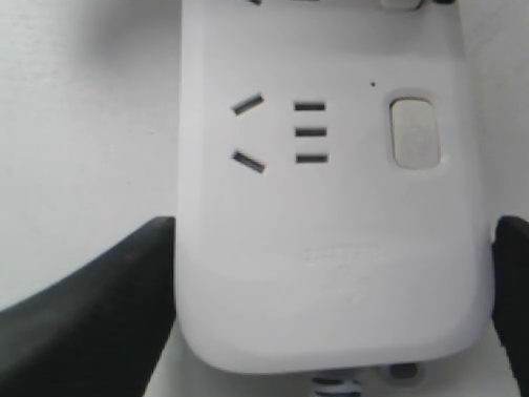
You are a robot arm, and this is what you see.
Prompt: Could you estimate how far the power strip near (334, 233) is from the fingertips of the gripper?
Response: approx 0.012 m

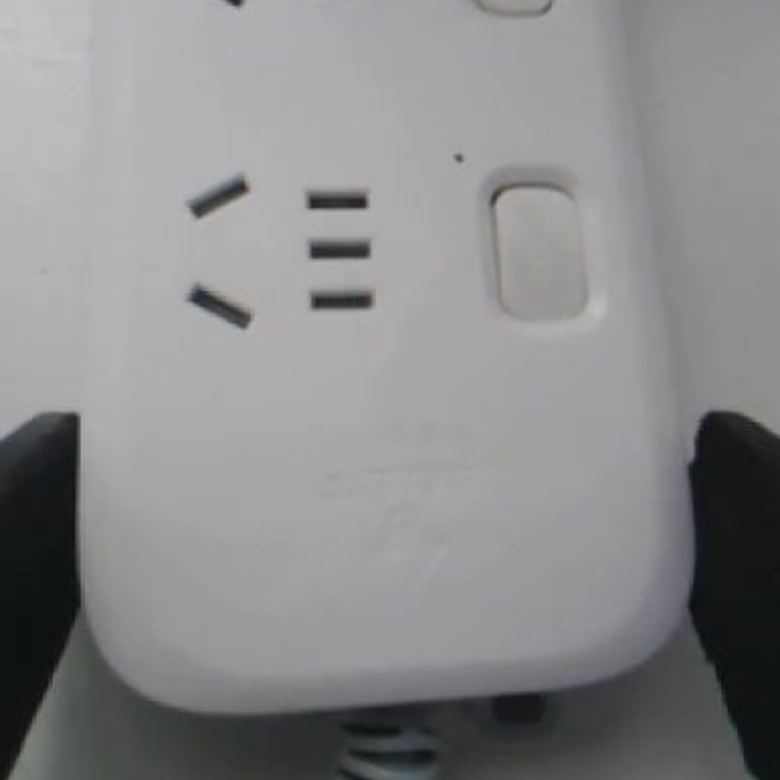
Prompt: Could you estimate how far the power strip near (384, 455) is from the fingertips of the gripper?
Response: approx 0.011 m

